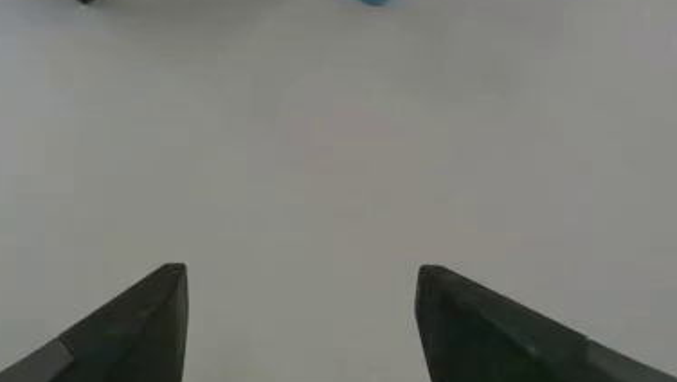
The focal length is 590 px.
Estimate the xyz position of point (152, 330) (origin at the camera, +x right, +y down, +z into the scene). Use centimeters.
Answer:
(-2.6, 1.9, 7.7)

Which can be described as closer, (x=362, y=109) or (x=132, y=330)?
(x=132, y=330)

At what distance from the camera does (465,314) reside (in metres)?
0.09

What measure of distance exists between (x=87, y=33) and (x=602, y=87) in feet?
0.80

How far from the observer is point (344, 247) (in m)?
0.22

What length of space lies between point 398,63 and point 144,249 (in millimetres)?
142

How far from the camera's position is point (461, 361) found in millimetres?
92

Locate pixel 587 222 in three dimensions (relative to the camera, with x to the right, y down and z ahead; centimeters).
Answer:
(10.4, 1.3, 26.5)

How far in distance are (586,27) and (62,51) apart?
25.8 cm

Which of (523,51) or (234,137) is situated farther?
(523,51)

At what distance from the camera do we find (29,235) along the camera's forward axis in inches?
7.25

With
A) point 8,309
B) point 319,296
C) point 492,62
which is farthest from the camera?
point 492,62

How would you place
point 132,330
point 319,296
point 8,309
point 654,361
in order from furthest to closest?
1. point 654,361
2. point 319,296
3. point 8,309
4. point 132,330

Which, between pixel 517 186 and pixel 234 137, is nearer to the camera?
pixel 234 137

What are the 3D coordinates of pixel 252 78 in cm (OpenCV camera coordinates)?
(-3.6, -4.7, 24.1)

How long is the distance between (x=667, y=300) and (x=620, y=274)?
0.85 inches

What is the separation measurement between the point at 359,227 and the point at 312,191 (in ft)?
0.07

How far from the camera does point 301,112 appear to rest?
0.24m

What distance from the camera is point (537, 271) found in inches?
9.67

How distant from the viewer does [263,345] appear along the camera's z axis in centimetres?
19.6

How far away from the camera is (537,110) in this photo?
284 mm

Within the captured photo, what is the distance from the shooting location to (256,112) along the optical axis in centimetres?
23.4

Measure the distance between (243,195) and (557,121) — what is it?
0.508 feet
